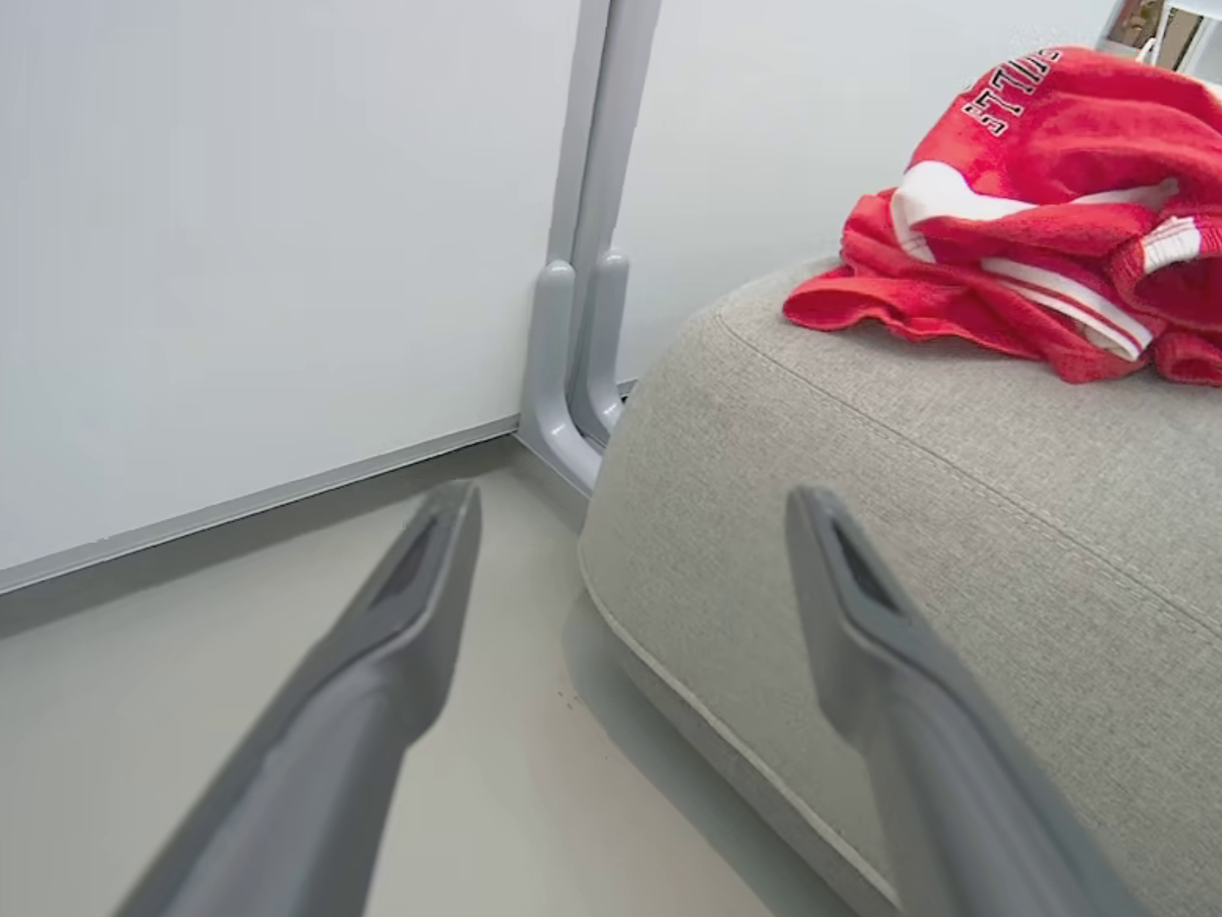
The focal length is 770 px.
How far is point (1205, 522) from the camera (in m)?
0.318
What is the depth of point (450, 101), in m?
0.537
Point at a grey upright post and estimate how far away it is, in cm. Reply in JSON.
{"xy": [592, 243], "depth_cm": 70.2}
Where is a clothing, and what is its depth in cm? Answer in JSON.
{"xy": [1062, 224], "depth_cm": 35.7}
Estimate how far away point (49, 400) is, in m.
0.465
